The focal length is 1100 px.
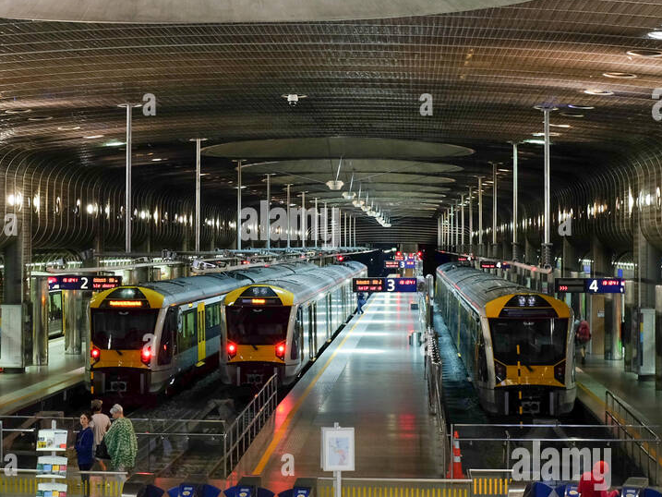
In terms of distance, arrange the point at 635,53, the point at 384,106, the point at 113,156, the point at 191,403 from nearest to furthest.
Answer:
the point at 635,53 → the point at 384,106 → the point at 191,403 → the point at 113,156

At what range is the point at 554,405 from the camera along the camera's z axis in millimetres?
21724

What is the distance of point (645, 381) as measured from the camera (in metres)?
30.1

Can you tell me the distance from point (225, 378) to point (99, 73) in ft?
32.9

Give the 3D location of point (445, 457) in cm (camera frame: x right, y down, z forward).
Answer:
(174, 319, 1685)

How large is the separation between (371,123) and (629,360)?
1209 cm

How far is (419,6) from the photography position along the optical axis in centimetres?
1344

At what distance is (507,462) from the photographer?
15.0 meters

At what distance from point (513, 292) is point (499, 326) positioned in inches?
29.4

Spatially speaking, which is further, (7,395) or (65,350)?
(65,350)

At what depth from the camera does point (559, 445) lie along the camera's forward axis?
15.3 meters

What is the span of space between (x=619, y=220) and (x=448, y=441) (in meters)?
17.4

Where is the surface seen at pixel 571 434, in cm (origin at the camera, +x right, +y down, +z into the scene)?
(354, 275, 1640)

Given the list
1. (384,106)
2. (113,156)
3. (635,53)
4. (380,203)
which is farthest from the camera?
(380,203)

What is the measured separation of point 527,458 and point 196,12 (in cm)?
741

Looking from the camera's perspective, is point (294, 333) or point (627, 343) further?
point (627, 343)

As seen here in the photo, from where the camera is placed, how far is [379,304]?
68987mm

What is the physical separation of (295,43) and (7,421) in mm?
7153

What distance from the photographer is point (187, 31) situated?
47.6 feet

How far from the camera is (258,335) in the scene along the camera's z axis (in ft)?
84.5

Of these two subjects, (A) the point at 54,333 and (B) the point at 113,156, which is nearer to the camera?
(B) the point at 113,156

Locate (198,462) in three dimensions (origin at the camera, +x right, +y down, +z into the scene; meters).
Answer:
(-1.89, 3.05, 15.64)

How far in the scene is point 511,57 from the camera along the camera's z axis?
16670 millimetres
